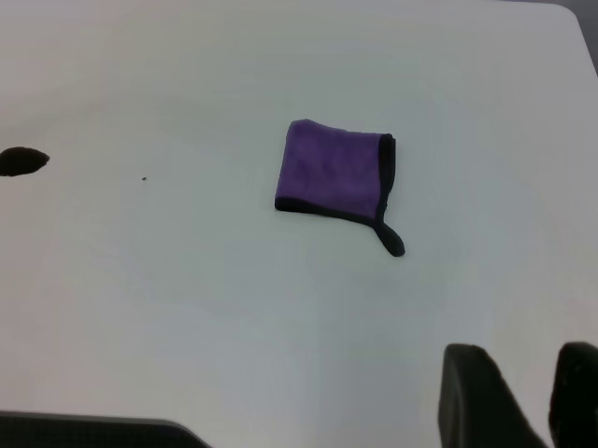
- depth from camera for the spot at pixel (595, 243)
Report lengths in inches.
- 21.9in.
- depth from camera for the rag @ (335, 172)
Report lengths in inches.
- 23.0in.
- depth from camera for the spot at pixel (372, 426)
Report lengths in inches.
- 17.8in.
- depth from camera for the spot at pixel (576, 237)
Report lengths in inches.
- 22.0in.
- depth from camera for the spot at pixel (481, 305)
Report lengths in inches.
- 20.2in.
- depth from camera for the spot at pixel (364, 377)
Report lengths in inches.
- 18.7in.
